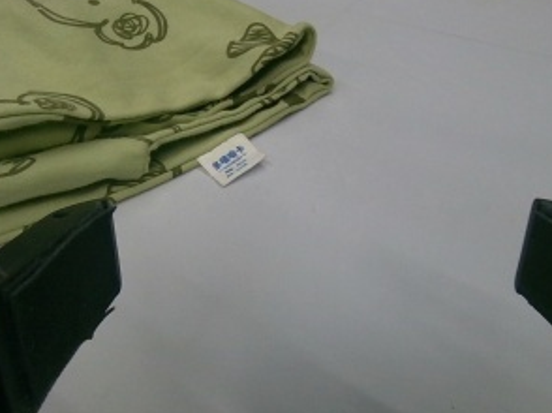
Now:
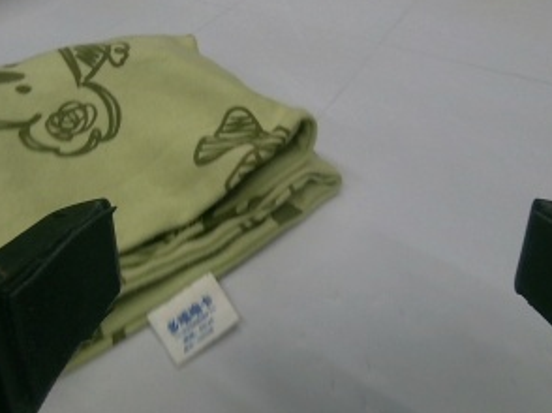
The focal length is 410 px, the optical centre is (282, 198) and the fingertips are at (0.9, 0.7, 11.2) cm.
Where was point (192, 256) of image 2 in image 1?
[227, 119]
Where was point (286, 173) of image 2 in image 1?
[293, 70]
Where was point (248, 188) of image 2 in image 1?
[265, 78]
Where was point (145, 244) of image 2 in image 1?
[191, 111]
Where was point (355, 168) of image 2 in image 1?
[343, 79]
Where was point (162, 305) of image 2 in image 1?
[207, 152]
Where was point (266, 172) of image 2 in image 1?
[278, 67]
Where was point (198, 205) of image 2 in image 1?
[229, 85]
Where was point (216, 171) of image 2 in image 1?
[244, 61]
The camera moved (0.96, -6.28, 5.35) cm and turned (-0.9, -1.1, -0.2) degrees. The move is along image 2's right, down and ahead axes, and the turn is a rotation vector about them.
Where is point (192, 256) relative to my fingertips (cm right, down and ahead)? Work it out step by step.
Same point in image 1: (227, 119)
Lens distortion: small
With the camera's turn undone = (227, 119) rotated by (0.9, 1.1, 0.2) degrees = (235, 112)
Disparity in y = 112 - 256 = -144 px
Pixels from centre = 112 - 198 = -86 px
Depth = (focal length × move down - pixels from centre × move ahead) / disparity = (410 × (-6.28) - (-86) × 5.35) / (-144) = (-2574.8 - (-460.1)) / (-144) = -2114.7 / (-144) = 14.7 cm
Right of the camera = (x - centre x) × depth / focal length = (192 - 282) × 14.7 / 410 = -3.2 cm
Down from the camera = (y - centre y) × depth / focal length = (256 - 198) × 14.7 / 410 = 2.1 cm
Offset = (right, down, depth) - fingertips = (-3.2, 2.1, 14.7) - (0.9, 0.7, 11.2) = (-4.1, 1.4, 3.5) cm
Between the fingers? no
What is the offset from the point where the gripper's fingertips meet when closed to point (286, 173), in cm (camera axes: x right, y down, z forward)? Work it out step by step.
Same point in image 1: (293, 70)
Lens distortion: small
With the camera's turn undone = (293, 70) rotated by (0.9, 1.1, 0.2) degrees = (301, 63)
Disparity in y = 63 - 173 = -110 px
Pixels from centre = 63 - 198 = -135 px
Depth = (focal length × move down - pixels from centre × move ahead) / disparity = (410 × (-6.28) - (-135) × 5.35) / (-110) = (-2574.8 - (-722.25)) / (-110) = -1852.55 / (-110) = 16.8 cm
Right of the camera = (x - centre x) × depth / focal length = (286 - 282) × 16.8 / 410 = 0.2 cm
Down from the camera = (y - centre y) × depth / focal length = (173 - 198) × 16.8 / 410 = -1.0 cm
Offset = (right, down, depth) - fingertips = (0.2, -1.0, 16.8) - (0.9, 0.7, 11.2) = (-0.7, -1.7, 5.6) cm
Between the fingers? no
